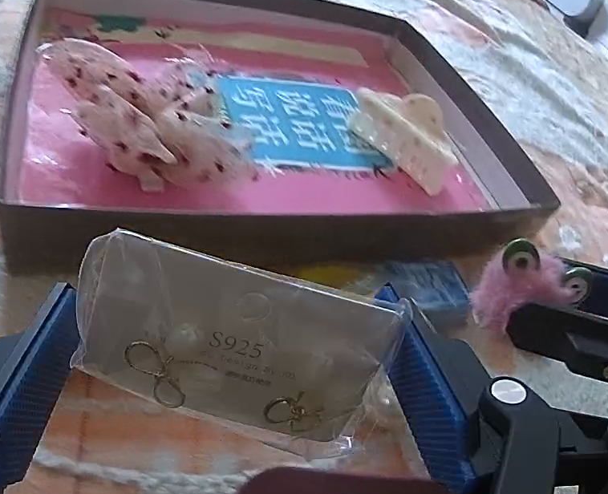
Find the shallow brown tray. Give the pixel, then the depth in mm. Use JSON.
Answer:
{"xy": [266, 228], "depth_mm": 189}

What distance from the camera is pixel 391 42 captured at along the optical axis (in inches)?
15.83

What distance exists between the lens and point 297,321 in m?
0.098

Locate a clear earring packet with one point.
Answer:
(238,353)

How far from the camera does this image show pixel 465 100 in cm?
34.5

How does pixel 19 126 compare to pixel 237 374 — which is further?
pixel 19 126

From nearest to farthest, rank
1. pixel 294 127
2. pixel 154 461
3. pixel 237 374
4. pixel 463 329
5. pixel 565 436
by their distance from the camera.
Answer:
pixel 565 436, pixel 237 374, pixel 154 461, pixel 463 329, pixel 294 127

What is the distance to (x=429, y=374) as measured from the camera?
89 mm

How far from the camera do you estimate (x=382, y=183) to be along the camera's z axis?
285 millimetres

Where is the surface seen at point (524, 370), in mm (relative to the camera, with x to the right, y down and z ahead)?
(112, 65, 227)

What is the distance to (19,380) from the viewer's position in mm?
75

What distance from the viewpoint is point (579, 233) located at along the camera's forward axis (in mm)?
337

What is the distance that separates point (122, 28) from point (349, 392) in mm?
295

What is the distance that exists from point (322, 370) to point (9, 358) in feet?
0.202

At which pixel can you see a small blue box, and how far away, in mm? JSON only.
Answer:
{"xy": [427, 285], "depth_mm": 211}

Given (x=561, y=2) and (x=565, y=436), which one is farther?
(x=561, y=2)

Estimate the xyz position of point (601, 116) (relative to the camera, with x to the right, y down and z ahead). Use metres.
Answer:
(0.398, -0.149, 0.548)

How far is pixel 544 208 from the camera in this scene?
0.880 ft

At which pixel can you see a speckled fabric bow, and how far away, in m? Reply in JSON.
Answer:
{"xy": [146, 124], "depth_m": 0.195}

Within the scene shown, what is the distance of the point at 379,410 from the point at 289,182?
126mm

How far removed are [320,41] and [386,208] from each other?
18.0 centimetres
